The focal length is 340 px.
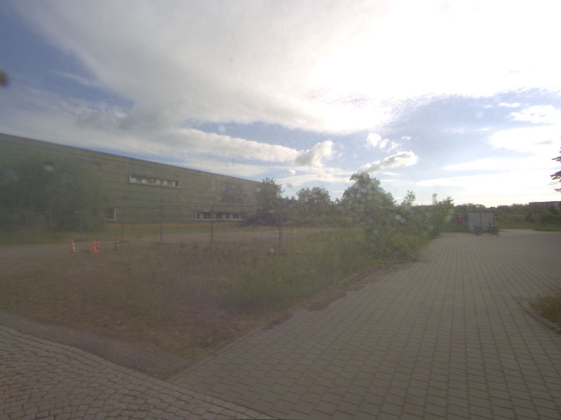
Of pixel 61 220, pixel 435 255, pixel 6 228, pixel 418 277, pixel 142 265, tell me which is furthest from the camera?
pixel 61 220

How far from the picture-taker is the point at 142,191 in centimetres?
5331

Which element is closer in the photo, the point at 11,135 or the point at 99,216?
the point at 99,216

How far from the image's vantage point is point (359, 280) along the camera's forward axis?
27.5 ft

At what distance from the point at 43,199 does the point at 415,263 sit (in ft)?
88.1

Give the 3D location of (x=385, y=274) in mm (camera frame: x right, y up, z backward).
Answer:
(2775, -1657, -9269)

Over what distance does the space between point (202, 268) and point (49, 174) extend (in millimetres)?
25383

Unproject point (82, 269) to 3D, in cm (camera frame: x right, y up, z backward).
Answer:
(-579, -168, -974)

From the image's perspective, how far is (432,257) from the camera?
1364 centimetres

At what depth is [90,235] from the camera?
79.2ft

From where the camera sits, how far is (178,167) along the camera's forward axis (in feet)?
199

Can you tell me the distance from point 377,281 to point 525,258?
8244mm

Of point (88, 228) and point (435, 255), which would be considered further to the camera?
point (88, 228)

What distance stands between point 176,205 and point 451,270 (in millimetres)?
55213

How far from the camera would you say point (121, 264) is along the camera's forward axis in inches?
416

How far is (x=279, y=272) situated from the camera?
8.01 meters

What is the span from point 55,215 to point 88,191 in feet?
16.4

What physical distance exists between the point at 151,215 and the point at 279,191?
70.1 feet

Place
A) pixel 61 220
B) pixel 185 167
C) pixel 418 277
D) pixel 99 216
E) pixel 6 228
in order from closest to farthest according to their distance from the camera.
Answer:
pixel 418 277, pixel 6 228, pixel 61 220, pixel 99 216, pixel 185 167

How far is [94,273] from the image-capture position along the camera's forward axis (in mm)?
8781

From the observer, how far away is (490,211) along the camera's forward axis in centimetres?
4095

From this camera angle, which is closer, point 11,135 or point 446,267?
point 446,267

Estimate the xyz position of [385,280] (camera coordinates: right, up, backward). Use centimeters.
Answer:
(252, -166, -847)
